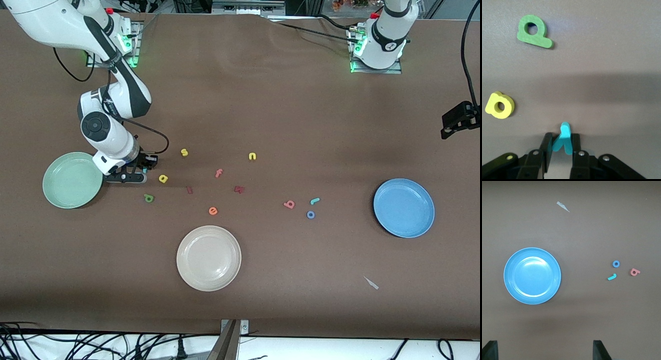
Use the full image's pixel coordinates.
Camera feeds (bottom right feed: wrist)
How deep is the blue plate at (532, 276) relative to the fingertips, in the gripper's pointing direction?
41.9 cm.
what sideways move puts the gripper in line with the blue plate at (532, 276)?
Left by 7.5 cm.
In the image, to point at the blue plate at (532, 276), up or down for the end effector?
Up.
